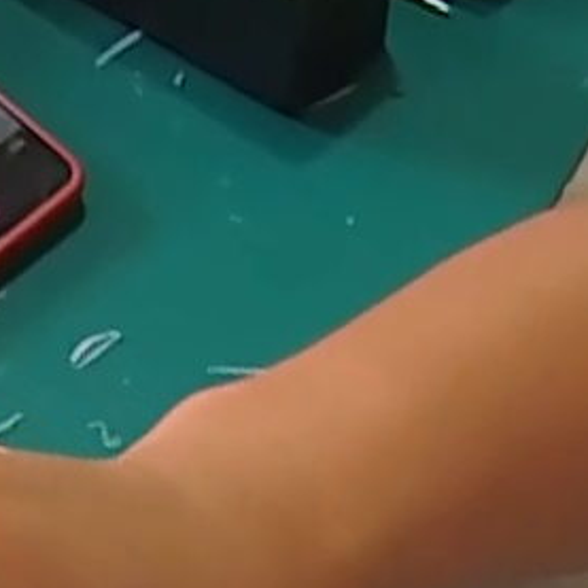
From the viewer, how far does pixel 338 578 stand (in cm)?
23.4

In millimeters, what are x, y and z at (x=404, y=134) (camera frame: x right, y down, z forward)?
(34, -49, 440)

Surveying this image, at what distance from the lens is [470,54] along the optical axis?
1.516ft

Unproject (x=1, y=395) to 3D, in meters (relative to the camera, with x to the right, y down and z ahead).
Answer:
(-0.077, 0.027, 0.366)

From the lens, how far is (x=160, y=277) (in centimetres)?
39.7

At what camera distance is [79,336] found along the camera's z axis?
1.249ft

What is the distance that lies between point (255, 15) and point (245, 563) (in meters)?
0.26

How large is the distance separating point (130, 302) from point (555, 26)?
182mm

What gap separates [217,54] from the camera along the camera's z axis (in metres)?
0.45

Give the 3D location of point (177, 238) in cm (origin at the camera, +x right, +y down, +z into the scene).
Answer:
(-3.4, -1.6, 40.9)

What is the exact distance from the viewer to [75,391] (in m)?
0.37

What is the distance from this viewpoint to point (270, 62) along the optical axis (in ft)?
1.45

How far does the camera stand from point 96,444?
0.36 metres

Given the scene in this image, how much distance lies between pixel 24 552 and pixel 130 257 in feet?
0.78

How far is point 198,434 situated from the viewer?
246mm
